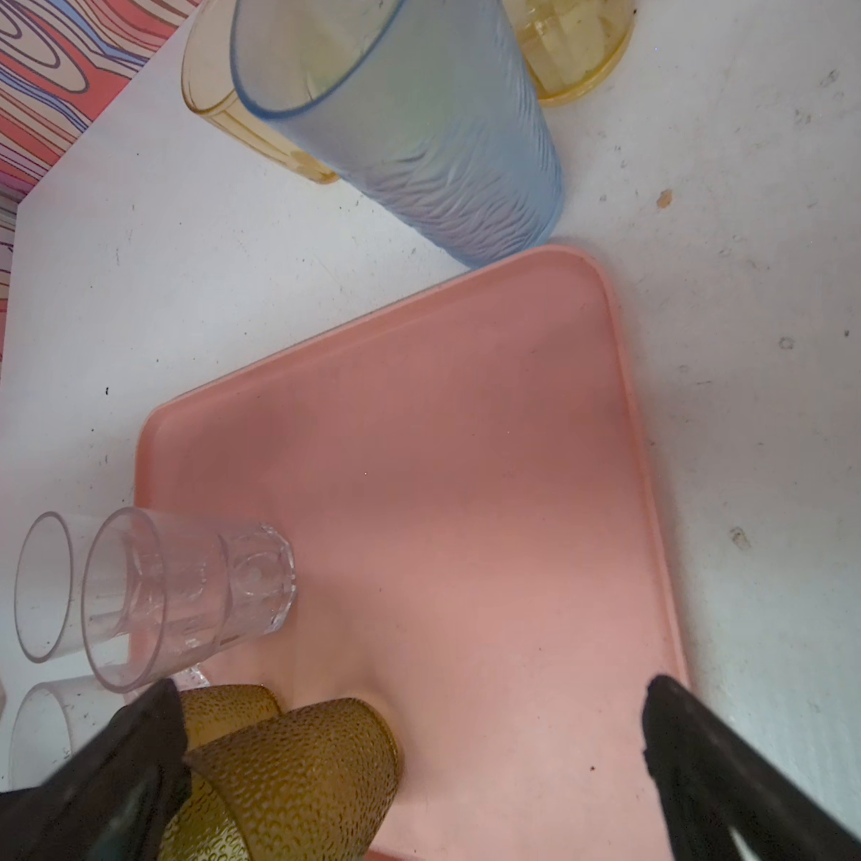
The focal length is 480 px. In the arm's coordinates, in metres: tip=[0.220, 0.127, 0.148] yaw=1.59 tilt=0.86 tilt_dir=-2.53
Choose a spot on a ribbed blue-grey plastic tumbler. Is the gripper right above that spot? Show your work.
Ribbed blue-grey plastic tumbler: pixel (397, 85)
Spot straight below the gripper: (585, 620)
Offset right in the picture: about -0.009 m
Offset up in the picture: about 0.147 m
Picture right, in the arm's axes = (cos(yaw), sin(yaw)) = (cos(1.59), sin(1.59)) = (-0.019, 1.000)
Picture up, in the arm's axes = (-sin(yaw), cos(yaw)) = (-1.000, -0.019)
Move = offset right * picture right + offset up * picture up = -0.009 * (-0.019, 1.000) + 0.147 * (-1.000, -0.019) = (-0.147, -0.012) m
Goal = tip + move = (0.220, 0.127) + (-0.147, -0.012) = (0.073, 0.115) m
Length of the move = sqrt((-0.147)^2 + (-0.012)^2) = 0.147 m
Lined up (within 0.02 m)? 0.147 >= 0.02, so no
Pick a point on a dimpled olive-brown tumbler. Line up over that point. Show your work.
Dimpled olive-brown tumbler: pixel (300, 775)
Spot straight below the gripper: (585, 620)
Offset right in the picture: about -0.095 m
Offset up in the picture: about -0.054 m
Picture right, in the arm's axes = (cos(yaw), sin(yaw)) = (cos(1.59), sin(1.59)) = (-0.019, 1.000)
Picture up, in the arm's axes = (-sin(yaw), cos(yaw)) = (-1.000, -0.019)
Move = offset right * picture right + offset up * picture up = -0.095 * (-0.019, 1.000) + (-0.054) * (-1.000, -0.019) = (0.056, -0.094) m
Goal = tip + move = (0.220, 0.127) + (0.056, -0.094) = (0.276, 0.033) m
Length of the move = sqrt(0.056^2 + (-0.094)^2) = 0.109 m
Lined up before the move (within 0.02 m)? 0.109 >= 0.02, so no
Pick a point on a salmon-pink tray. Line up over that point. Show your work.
Salmon-pink tray: pixel (430, 443)
Spot straight below the gripper: (585, 620)
Offset right in the picture: about -0.076 m
Offset up in the picture: about 0.079 m
Picture right, in the arm's axes = (cos(yaw), sin(yaw)) = (cos(1.59), sin(1.59)) = (-0.019, 1.000)
Picture up, in the arm's axes = (-sin(yaw), cos(yaw)) = (-1.000, -0.019)
Move = offset right * picture right + offset up * picture up = -0.076 * (-0.019, 1.000) + 0.079 * (-1.000, -0.019) = (-0.078, -0.078) m
Goal = tip + move = (0.220, 0.127) + (-0.078, -0.078) = (0.142, 0.049) m
Length of the move = sqrt((-0.078)^2 + (-0.078)^2) = 0.110 m
Lined up before the move (within 0.02 m)? 0.110 >= 0.02, so no
